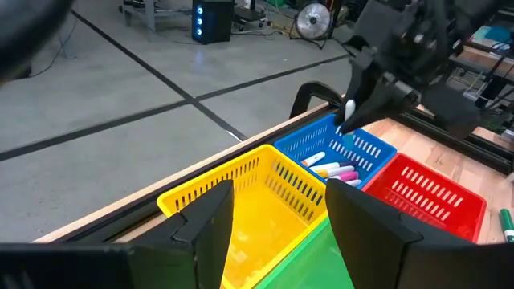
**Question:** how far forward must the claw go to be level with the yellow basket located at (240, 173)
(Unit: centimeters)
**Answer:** 18.2 centimeters

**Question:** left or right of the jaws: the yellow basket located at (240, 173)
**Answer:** Left

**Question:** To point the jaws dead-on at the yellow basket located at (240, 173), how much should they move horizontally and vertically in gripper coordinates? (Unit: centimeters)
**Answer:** 3.2 centimeters to the left, 8.0 centimeters down

